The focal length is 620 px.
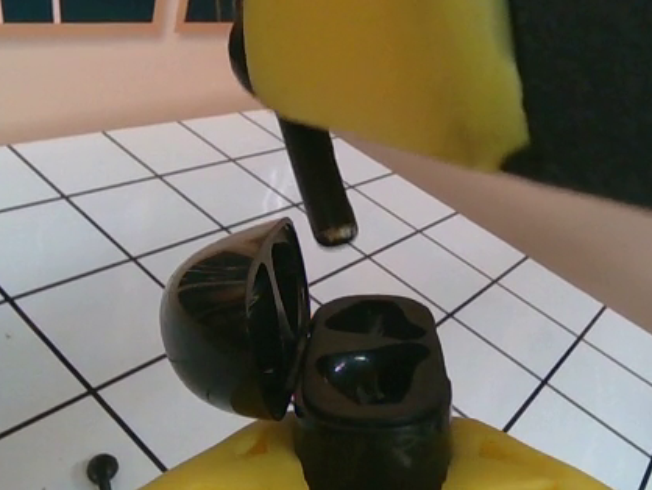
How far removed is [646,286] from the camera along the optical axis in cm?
69.6

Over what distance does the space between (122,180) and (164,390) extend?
265 millimetres

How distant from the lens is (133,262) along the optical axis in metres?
0.503

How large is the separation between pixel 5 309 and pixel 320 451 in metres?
0.414

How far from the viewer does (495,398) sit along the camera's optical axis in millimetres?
490

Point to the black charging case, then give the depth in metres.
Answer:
[370, 456], 0.070 metres

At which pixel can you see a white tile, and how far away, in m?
[27, 489], 0.328 m

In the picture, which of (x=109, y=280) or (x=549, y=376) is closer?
(x=109, y=280)

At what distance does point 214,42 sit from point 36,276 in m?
0.395

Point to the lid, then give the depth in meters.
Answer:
(226, 322), 0.073 meters

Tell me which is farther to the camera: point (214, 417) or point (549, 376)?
point (549, 376)

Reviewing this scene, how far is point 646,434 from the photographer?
504mm

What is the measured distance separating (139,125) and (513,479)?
2.339 feet

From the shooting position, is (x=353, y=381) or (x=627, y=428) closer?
(x=353, y=381)

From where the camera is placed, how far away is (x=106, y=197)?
56.7cm

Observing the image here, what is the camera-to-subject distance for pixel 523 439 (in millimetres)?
460

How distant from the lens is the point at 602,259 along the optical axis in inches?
28.33

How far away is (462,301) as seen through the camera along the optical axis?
0.591 m

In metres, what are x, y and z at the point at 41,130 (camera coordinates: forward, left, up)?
(0.626, 0.285, 0.115)

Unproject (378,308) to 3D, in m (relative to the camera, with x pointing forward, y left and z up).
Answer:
(0.103, -0.009, -0.011)
